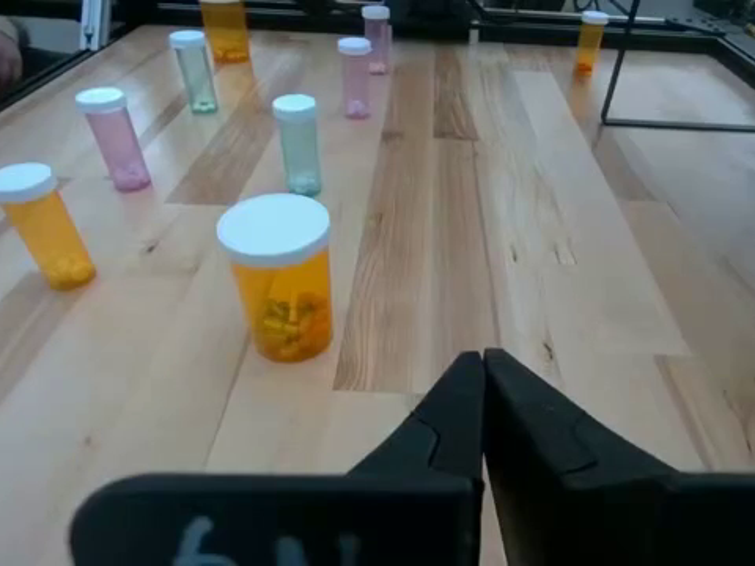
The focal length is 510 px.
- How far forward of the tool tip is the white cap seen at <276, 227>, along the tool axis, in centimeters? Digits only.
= 10.5
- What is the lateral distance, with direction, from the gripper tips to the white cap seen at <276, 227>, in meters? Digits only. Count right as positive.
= -0.075
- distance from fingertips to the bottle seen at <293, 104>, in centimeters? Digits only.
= 25.9
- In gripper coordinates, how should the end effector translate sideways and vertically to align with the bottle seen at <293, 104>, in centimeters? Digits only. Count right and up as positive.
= [-9.8, 5.0]
